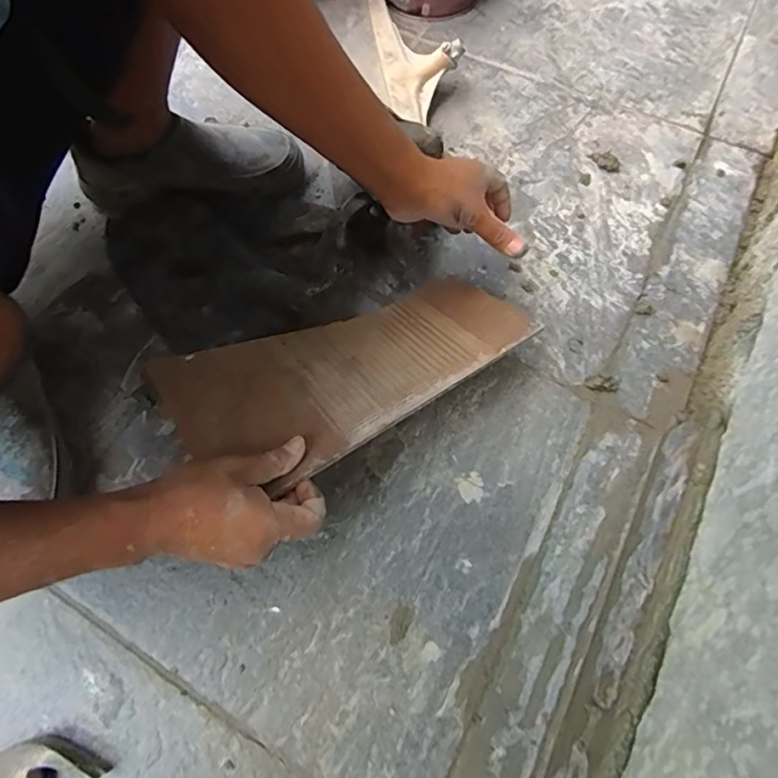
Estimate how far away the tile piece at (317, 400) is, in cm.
51.7
